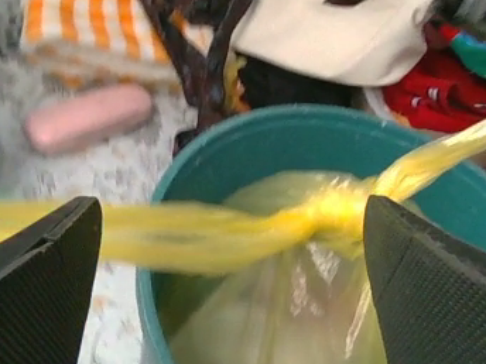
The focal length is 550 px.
Horizontally, the bag at <300, 357> falls on this side of the gripper in the photo: right
As viewed by the camera, the knot sits, relative to the gripper fingers, on the right.
Along the image's vertical axis, the bag at <300, 357> is displaced from the knot in this direction: down.
